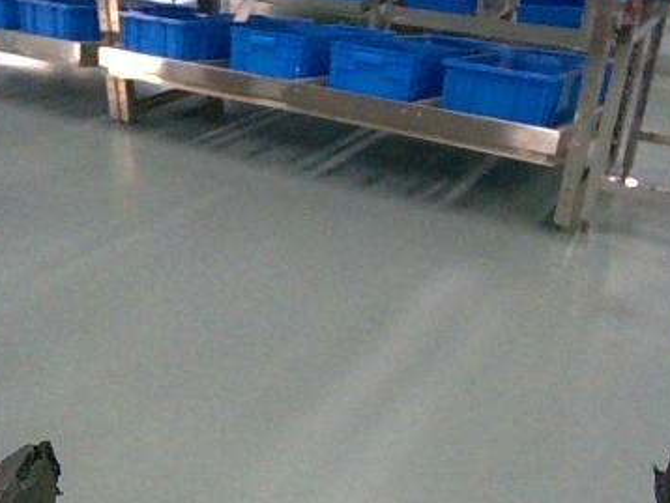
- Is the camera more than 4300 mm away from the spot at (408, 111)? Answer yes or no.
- no
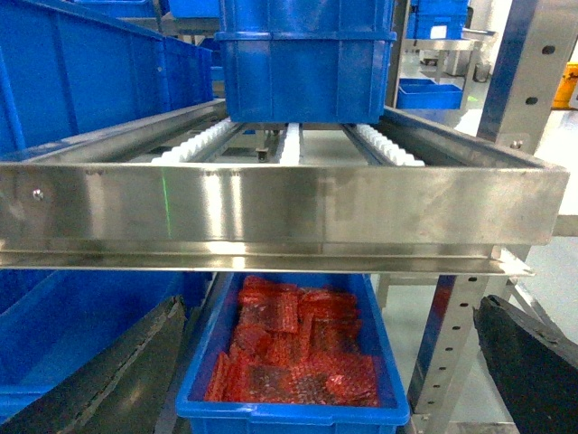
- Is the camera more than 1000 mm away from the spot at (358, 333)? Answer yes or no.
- no
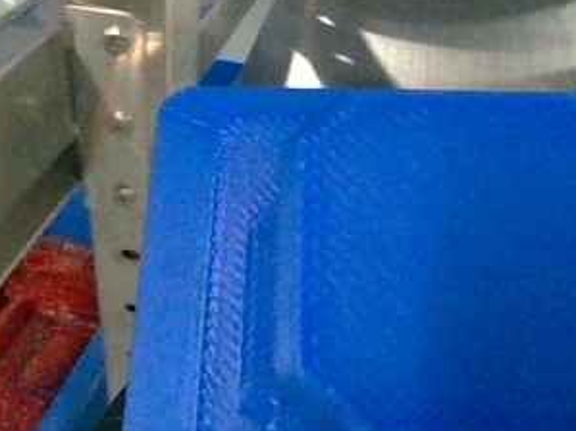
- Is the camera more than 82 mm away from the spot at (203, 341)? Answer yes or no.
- no
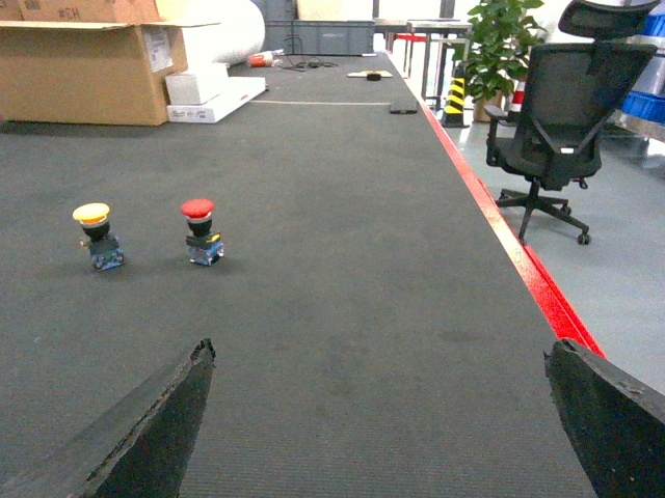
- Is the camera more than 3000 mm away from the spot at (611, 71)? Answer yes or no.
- no
